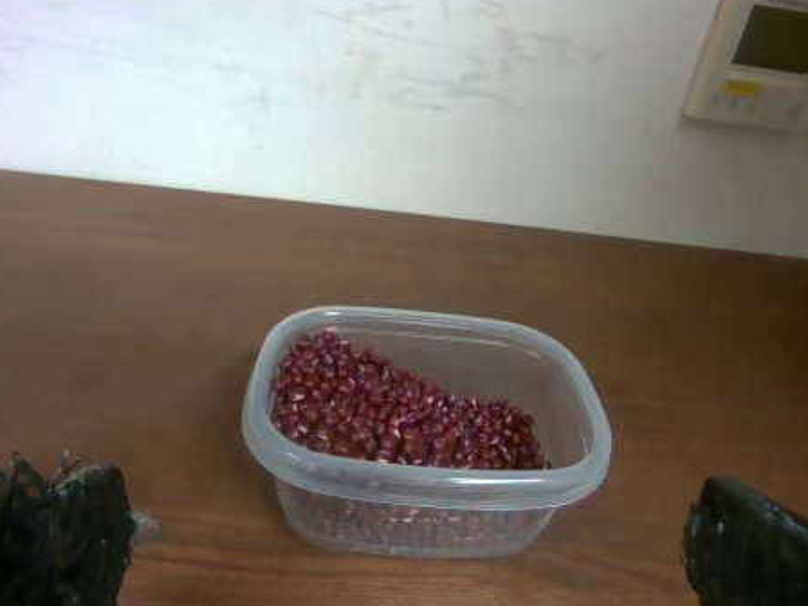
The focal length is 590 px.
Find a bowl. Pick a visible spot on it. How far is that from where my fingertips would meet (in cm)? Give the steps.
Where the fingertips would meet: at (415, 500), depth ≈ 9.5 cm
Bowl: at (363, 505), depth ≈ 24.5 cm
Forward = object depth − fingertip depth = 24.5 − 9.5 = 15.0 cm
Right of the fingertips ≈ -2.2 cm
Down from the fingertips ≈ 5.7 cm
Distance = √(forward² + right² + down²) = √(15.0² + (-2.2)² + 5.7²) = 16.2 cm
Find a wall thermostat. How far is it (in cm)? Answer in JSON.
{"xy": [776, 40], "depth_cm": 57.3}
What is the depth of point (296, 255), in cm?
51.7
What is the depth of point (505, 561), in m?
0.28
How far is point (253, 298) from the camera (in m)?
0.45
